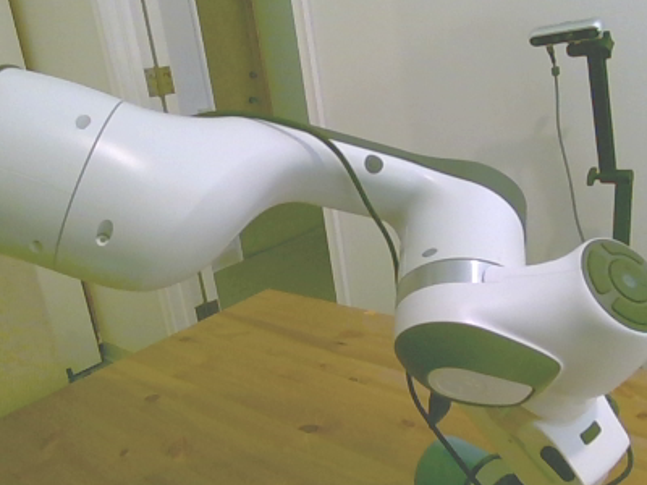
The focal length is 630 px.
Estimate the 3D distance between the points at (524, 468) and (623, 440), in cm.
9.2
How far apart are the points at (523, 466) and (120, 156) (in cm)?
42.6
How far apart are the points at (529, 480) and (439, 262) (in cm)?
25.2
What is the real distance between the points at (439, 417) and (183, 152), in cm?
42.4
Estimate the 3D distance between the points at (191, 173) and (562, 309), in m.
0.24
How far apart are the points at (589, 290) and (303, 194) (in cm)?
20.5
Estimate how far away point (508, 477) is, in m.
0.59
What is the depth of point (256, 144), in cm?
39.8
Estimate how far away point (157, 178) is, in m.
0.34
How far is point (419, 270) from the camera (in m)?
0.43
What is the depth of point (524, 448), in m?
0.54
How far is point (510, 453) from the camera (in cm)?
56.1
